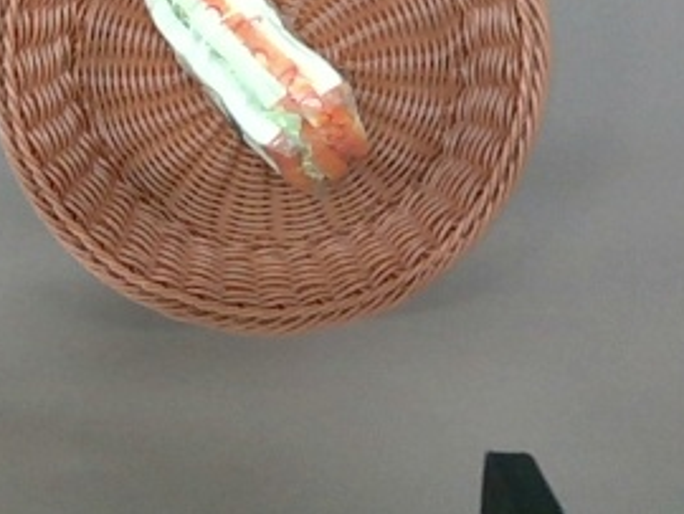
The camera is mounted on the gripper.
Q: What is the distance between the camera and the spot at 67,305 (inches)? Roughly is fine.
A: 23 inches
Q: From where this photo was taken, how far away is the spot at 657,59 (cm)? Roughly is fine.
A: 56 centimetres
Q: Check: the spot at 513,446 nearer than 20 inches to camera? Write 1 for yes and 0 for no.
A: 0
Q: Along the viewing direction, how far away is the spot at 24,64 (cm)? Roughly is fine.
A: 50 centimetres
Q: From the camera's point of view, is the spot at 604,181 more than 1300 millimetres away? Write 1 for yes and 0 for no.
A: 0
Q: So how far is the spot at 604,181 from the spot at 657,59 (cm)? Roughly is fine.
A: 8 centimetres
